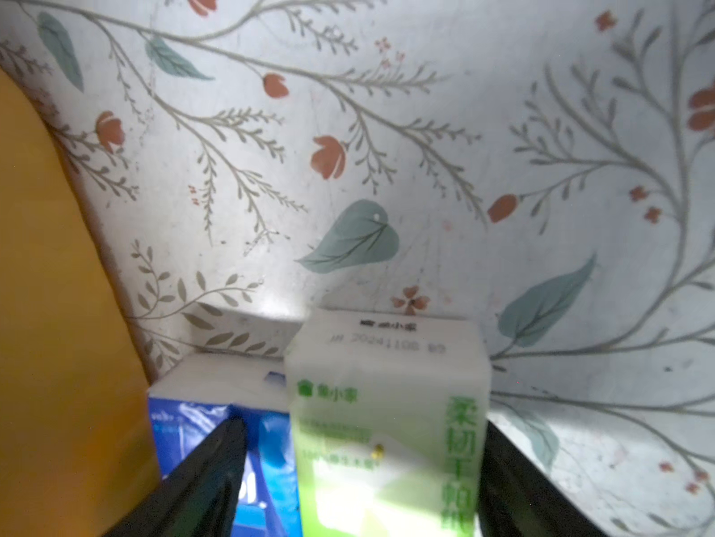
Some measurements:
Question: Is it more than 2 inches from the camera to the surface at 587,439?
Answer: Yes

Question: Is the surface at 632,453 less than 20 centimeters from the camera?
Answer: Yes

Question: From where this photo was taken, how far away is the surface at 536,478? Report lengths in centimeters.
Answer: About 7 centimeters

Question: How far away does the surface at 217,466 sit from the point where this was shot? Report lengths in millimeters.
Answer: About 80 millimeters

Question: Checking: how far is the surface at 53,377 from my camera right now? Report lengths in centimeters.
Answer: About 9 centimeters

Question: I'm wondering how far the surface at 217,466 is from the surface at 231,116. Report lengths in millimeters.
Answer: About 93 millimeters

